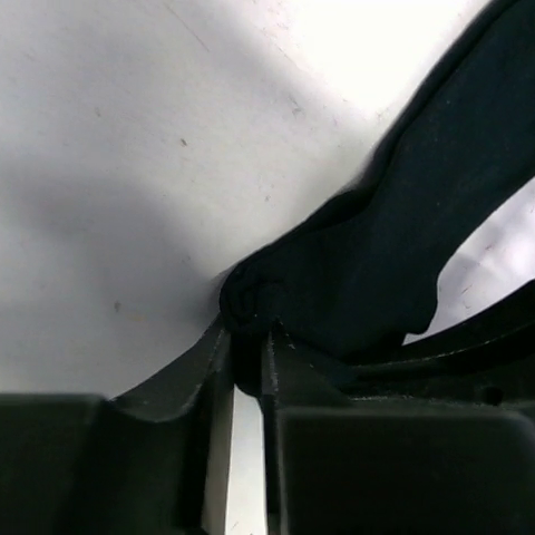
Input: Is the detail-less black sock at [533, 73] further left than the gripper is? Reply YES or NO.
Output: NO
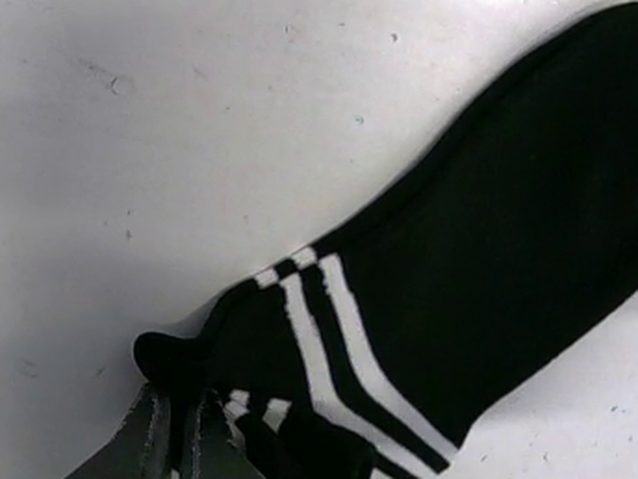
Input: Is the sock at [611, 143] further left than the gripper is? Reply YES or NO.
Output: NO
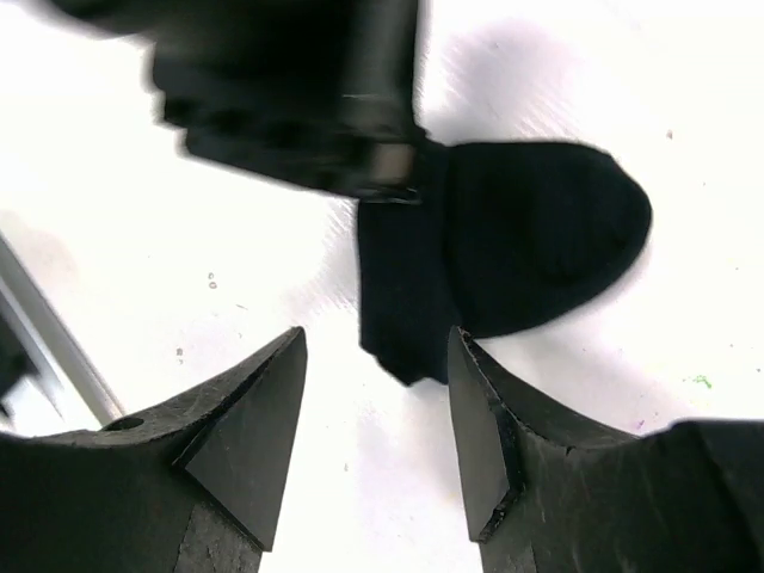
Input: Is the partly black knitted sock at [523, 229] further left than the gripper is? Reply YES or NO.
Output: NO
